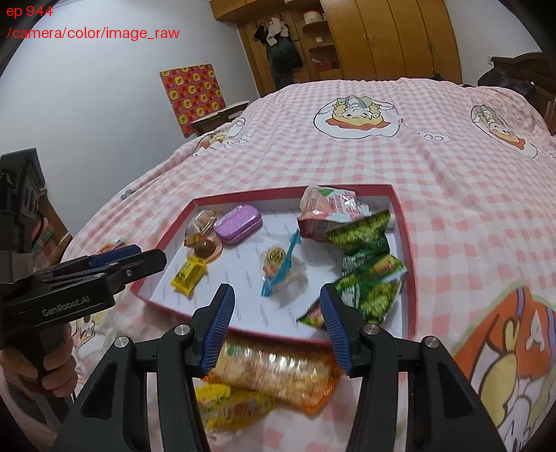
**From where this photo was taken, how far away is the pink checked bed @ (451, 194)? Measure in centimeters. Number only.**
21.1

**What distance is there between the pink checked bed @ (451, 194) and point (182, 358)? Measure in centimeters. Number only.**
31.8

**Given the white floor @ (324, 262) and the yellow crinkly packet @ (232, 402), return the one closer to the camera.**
yellow crinkly packet

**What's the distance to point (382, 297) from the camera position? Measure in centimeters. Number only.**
13.5

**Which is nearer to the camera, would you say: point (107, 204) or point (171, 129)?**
point (107, 204)

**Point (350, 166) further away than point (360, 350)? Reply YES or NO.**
YES.

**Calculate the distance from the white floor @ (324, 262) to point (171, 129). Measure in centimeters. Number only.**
209.8

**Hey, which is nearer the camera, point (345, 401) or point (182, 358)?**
point (182, 358)

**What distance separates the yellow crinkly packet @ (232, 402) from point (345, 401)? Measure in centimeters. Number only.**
7.8

